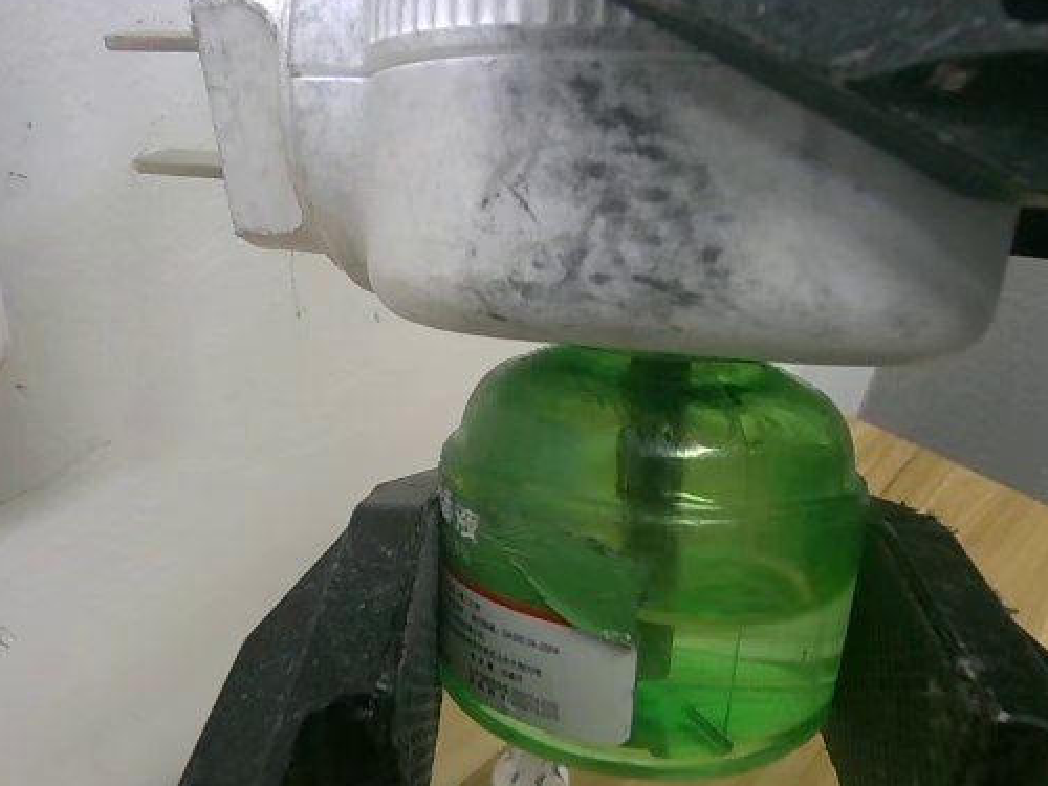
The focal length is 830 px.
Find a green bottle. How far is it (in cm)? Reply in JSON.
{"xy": [648, 564], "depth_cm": 7.0}
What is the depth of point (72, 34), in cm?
15.4
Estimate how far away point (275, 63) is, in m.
0.07
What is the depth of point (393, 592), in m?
0.07
